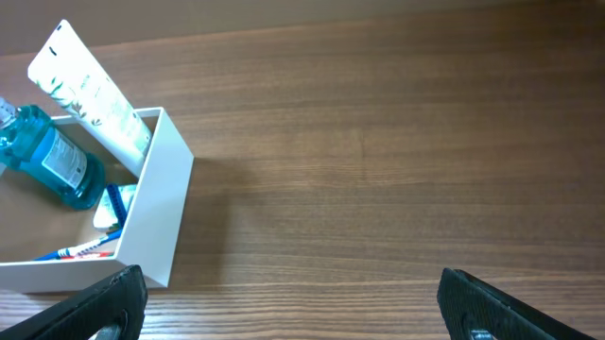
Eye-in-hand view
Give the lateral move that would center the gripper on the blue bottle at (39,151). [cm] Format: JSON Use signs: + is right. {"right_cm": -29.0}
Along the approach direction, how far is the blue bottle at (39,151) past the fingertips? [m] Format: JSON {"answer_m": 0.240}
